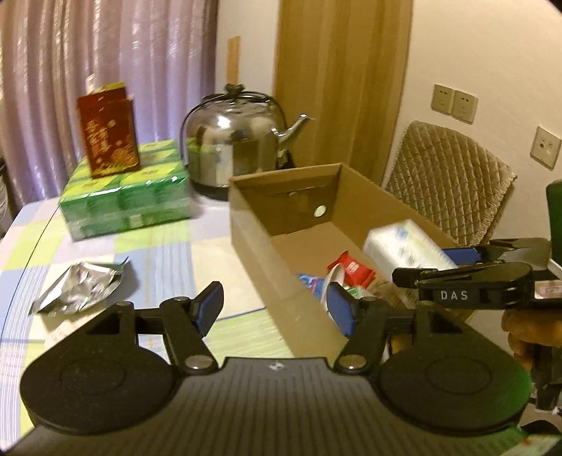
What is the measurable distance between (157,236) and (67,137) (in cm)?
115.7

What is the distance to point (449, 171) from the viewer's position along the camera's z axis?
0.649 m

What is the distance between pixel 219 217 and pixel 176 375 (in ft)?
1.568

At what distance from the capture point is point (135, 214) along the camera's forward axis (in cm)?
44.5

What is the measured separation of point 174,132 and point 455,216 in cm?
140.2

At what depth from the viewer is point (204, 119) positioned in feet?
1.708

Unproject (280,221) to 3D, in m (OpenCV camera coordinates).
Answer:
(0.005, -0.004, 0.469)

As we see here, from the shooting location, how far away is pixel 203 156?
1.773ft

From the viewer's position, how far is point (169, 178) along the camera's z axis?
1.463 feet

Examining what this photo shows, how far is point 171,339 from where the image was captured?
6.9 cm

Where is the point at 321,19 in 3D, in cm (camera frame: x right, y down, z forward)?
(12.1, -55.3, 54.8)

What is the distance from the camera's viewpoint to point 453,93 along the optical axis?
1.984 feet

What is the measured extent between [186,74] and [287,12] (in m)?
0.877

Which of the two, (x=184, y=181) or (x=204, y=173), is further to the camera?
(x=204, y=173)

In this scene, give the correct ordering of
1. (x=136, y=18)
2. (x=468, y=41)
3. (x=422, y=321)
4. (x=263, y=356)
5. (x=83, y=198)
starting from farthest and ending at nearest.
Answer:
(x=136, y=18)
(x=468, y=41)
(x=83, y=198)
(x=263, y=356)
(x=422, y=321)

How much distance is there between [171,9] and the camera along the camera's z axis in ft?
3.013

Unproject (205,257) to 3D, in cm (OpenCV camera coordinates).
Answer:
(-12.0, 5.5, 42.5)

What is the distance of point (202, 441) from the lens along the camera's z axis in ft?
0.116

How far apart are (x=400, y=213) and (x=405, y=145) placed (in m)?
0.564

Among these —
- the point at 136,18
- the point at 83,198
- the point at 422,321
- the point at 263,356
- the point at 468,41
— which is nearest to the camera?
the point at 422,321

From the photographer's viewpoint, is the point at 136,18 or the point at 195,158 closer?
the point at 195,158

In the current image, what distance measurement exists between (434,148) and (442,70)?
0.268m

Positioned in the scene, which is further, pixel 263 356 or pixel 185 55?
pixel 185 55
